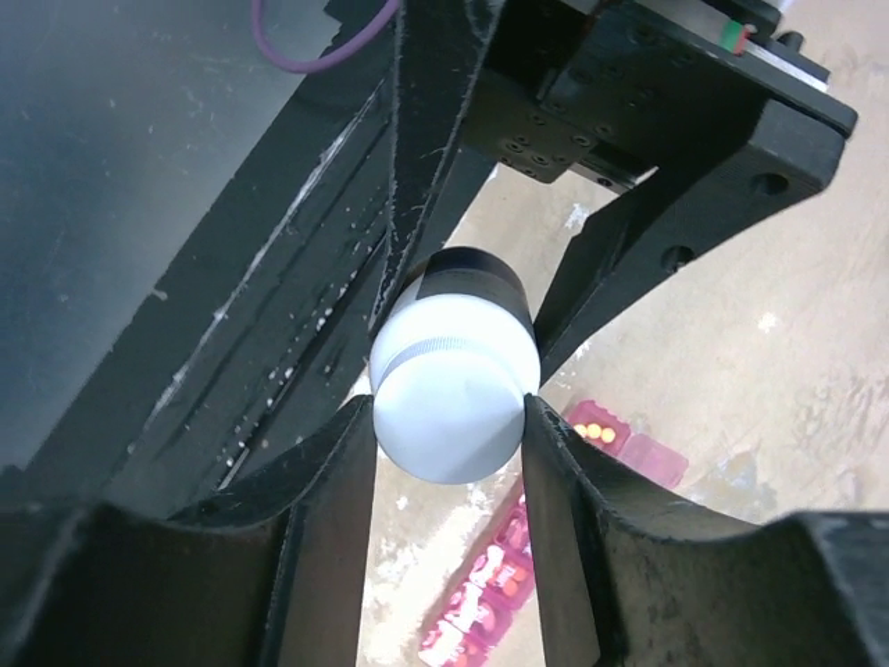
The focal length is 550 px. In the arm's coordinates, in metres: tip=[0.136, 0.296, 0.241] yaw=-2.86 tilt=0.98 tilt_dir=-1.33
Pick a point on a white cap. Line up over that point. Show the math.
White cap: pixel (454, 361)
Spot straight below the gripper: (450, 407)
Offset right in the image ≈ 0.000 m
Offset up in the image ≈ 0.011 m
Image right, in the arm's axes = (cos(yaw), sin(yaw)) = (cos(-2.86), sin(-2.86)) = (-0.961, -0.278)
Image up, in the arm's axes = (-sin(yaw), cos(yaw)) = (0.278, -0.961)
Move = offset right · image right + offset up · image up = 0.000 · (-0.961, -0.278) + 0.011 · (0.278, -0.961) = (0.003, -0.011) m
New position = tip + move = (0.136, 0.296) + (0.003, -0.011) = (0.139, 0.285) m
Length of the move = √(0.003² + (-0.011)²) = 0.011 m
Already lined up (within 0.02 m)? 0.011 < 0.02, so yes
